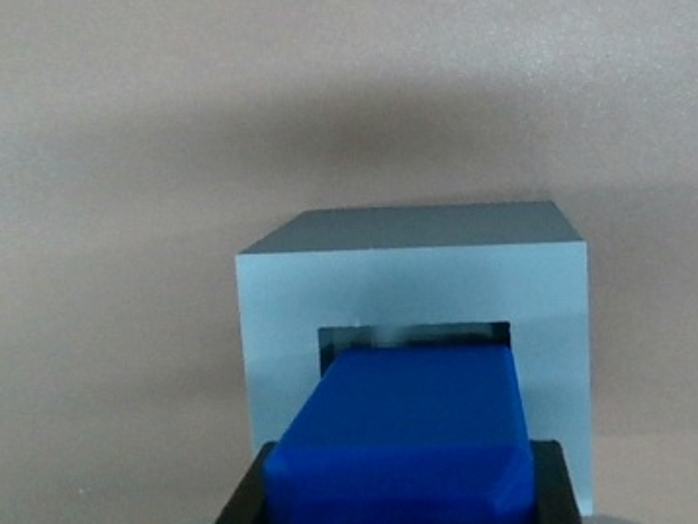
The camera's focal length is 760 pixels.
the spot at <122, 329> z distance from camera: 11.8 inches.
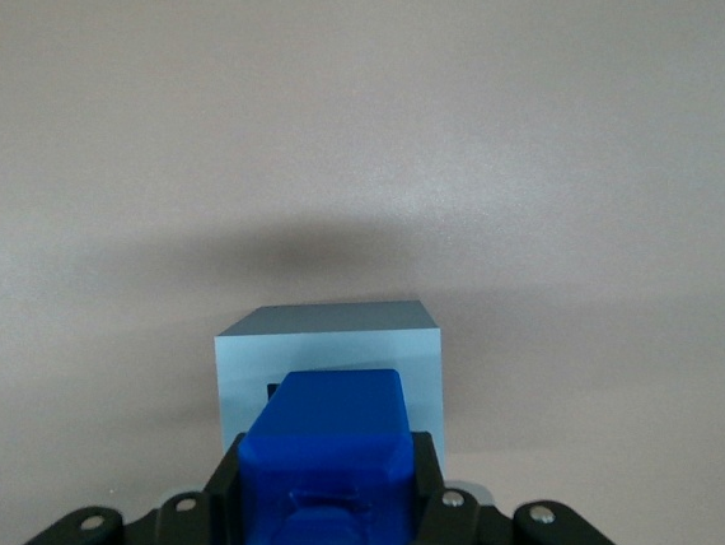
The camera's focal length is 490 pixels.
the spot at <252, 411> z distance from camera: 7.9 inches.
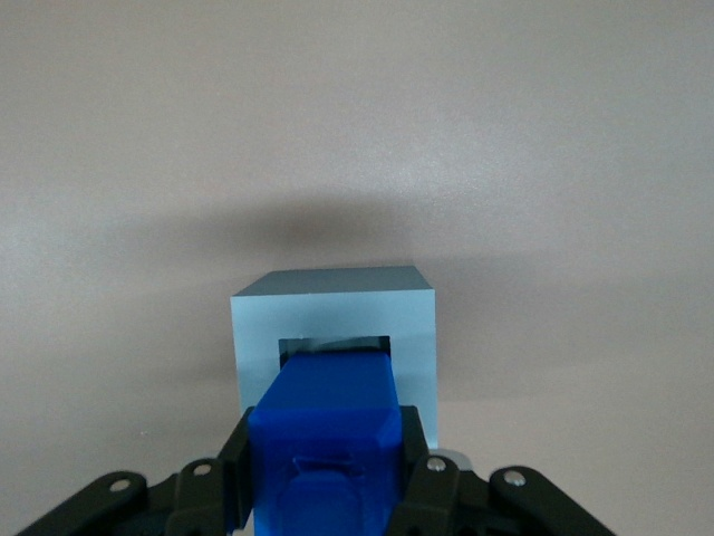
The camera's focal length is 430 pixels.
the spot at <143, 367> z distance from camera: 11.0 inches.
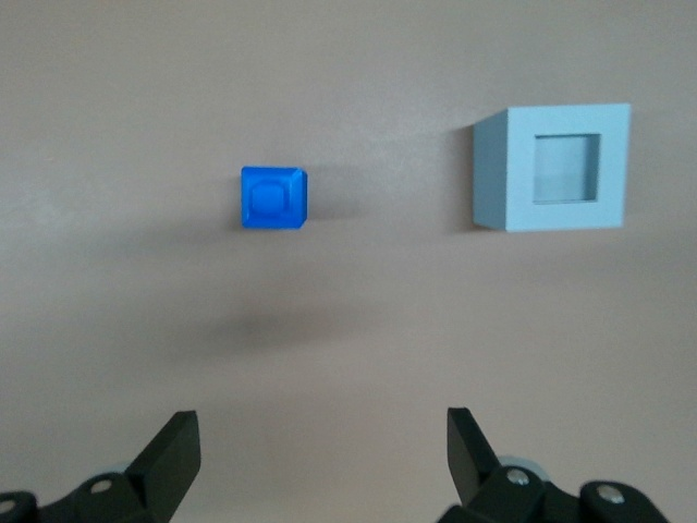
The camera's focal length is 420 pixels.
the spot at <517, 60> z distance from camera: 14.7 inches.
